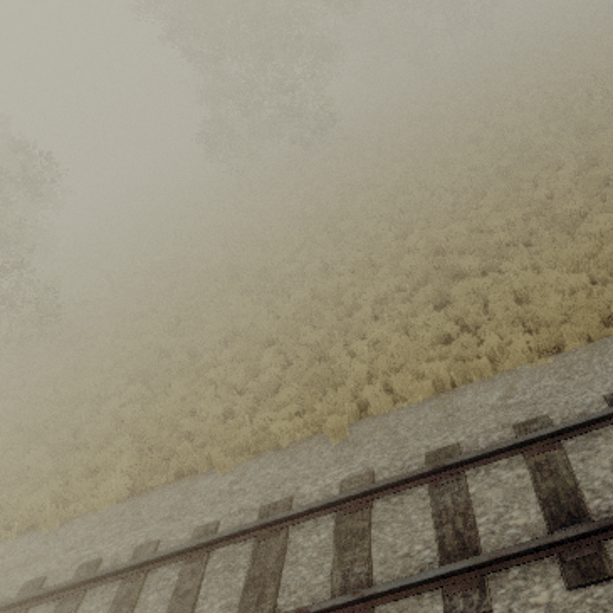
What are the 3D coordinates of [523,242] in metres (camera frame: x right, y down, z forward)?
(5.68, -1.69, 13.27)

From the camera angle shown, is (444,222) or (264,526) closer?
(264,526)

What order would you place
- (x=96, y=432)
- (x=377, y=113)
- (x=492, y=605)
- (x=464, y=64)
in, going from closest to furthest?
(x=492, y=605)
(x=96, y=432)
(x=377, y=113)
(x=464, y=64)

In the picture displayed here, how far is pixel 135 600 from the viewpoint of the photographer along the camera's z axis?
867 centimetres

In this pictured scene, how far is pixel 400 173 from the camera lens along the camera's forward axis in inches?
870

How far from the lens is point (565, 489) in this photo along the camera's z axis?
6458mm

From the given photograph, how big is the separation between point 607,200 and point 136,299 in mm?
17374

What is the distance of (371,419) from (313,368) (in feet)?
7.54

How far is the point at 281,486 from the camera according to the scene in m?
9.31

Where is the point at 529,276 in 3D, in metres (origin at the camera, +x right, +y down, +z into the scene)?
(4.73, -0.65, 10.74)

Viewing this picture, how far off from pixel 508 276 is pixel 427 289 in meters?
1.95

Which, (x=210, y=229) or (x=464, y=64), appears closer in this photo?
(x=210, y=229)

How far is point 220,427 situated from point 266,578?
434cm

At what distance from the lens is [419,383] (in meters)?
9.87

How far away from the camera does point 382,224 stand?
57.4 ft

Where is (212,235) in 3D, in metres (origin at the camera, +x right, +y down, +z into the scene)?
(-4.14, -3.34, 25.56)

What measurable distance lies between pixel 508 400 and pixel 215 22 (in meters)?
27.7

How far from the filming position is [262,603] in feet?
24.4

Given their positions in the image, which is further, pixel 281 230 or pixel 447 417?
pixel 281 230

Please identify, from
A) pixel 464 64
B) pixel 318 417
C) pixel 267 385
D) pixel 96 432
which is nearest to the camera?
pixel 318 417

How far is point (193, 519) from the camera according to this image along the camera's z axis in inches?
378

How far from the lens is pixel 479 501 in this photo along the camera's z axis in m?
7.04
